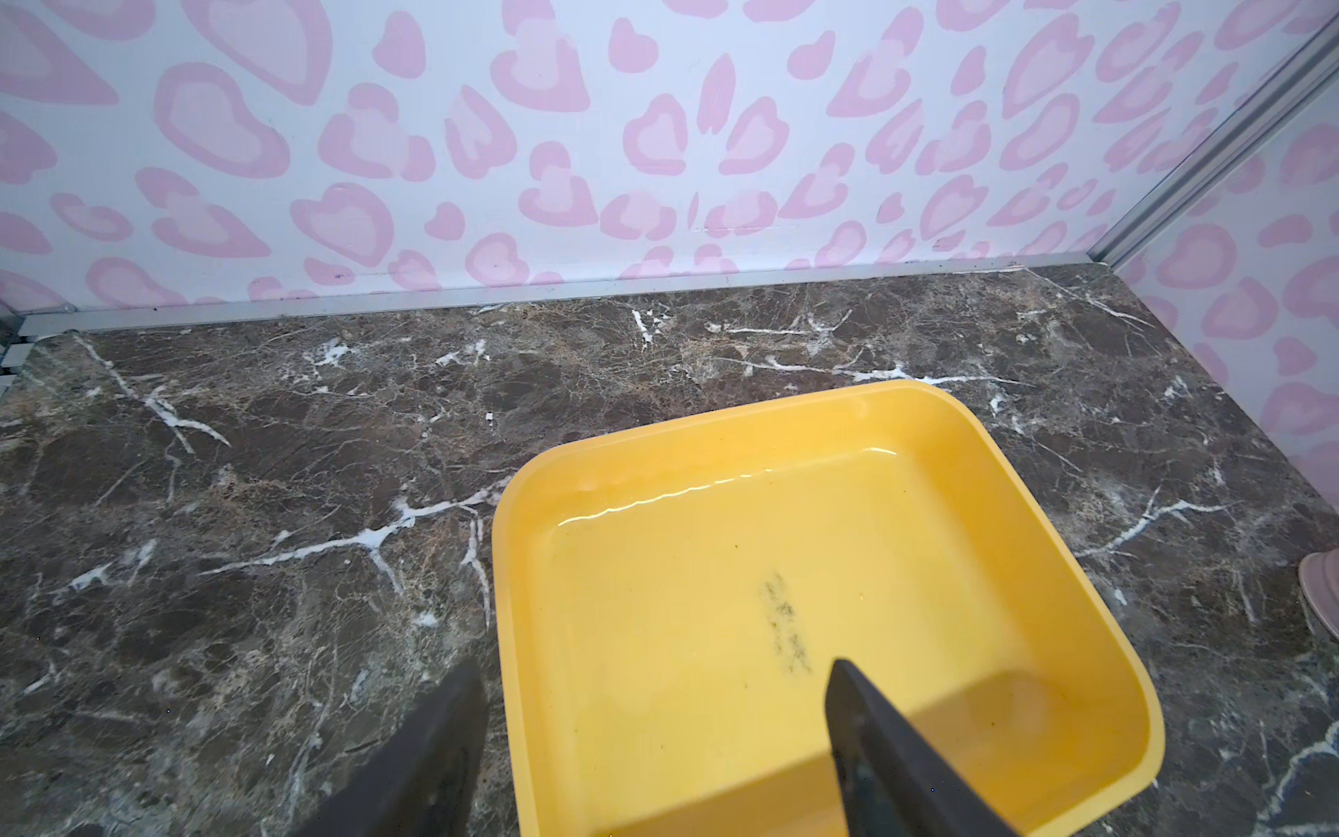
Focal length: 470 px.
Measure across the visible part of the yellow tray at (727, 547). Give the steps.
True size ≈ 36.5 cm
Opposite edges: (500, 641), (1101, 599)
Size in pixels = sqrt((1101 - 500)^2 + (641 - 599)^2) = 602 px
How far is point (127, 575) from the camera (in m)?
0.294
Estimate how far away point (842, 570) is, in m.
0.346
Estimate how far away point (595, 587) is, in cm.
32.1
